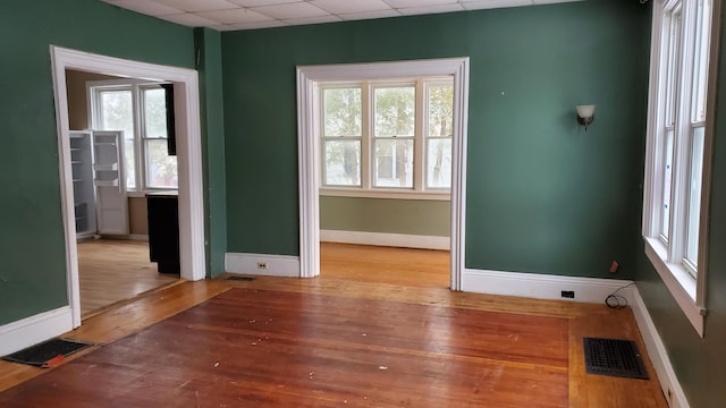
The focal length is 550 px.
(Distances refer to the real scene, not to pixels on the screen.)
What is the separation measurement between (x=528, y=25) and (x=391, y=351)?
2.98 m

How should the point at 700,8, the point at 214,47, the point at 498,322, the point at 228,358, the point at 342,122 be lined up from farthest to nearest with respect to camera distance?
the point at 342,122 → the point at 214,47 → the point at 498,322 → the point at 228,358 → the point at 700,8

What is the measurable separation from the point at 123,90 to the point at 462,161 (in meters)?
5.36

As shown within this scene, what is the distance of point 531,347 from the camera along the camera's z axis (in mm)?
3730

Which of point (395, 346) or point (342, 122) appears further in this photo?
point (342, 122)

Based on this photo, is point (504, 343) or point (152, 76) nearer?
point (504, 343)

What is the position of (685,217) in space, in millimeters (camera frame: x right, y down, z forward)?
(1681, 68, 2844)

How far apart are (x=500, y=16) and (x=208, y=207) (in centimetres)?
335

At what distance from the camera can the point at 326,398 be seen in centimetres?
301

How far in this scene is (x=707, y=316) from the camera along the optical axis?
86.0 inches

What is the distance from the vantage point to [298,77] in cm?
543

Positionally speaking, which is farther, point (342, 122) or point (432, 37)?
point (342, 122)

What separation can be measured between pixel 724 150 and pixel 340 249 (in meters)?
5.42

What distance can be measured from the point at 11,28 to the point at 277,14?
208cm

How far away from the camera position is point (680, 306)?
2703 millimetres

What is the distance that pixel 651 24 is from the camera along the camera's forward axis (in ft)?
13.3

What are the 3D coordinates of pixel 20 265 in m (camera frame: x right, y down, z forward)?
(-2.34, 0.42, 3.73)

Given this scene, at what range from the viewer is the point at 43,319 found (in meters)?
3.87

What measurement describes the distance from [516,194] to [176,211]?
11.4ft

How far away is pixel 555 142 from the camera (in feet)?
15.4

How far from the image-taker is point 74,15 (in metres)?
4.08

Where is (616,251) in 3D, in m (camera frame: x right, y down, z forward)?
(2.14, 0.40, 4.62)

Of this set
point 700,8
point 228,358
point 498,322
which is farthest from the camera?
point 498,322
